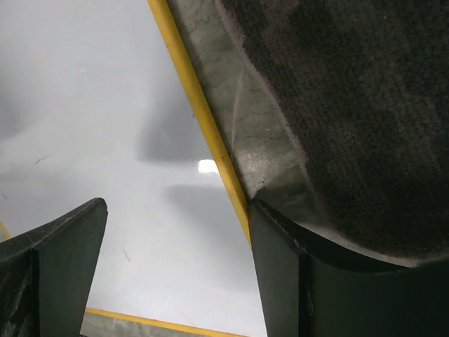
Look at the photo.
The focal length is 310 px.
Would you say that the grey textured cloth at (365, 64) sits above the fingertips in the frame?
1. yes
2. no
1. yes

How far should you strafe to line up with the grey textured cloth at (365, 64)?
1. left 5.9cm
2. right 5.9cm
2. right 5.9cm

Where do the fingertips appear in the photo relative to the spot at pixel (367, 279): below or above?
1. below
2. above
2. above

